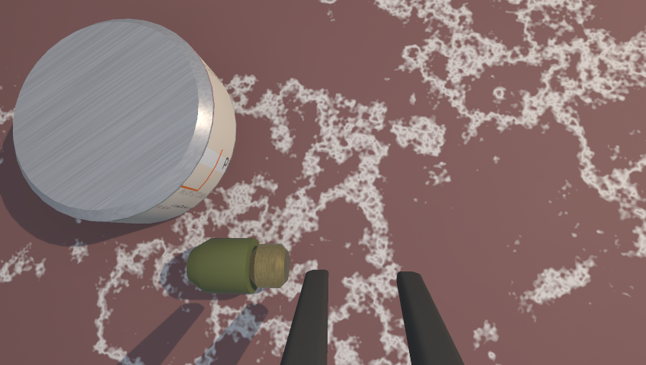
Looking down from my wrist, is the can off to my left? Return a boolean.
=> True
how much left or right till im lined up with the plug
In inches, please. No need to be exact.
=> Measured sideways from the fingers, the position of the plug is 2 inches left.
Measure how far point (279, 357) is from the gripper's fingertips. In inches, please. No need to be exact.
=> Distance from the fingertips to point (279, 357): 3 inches.
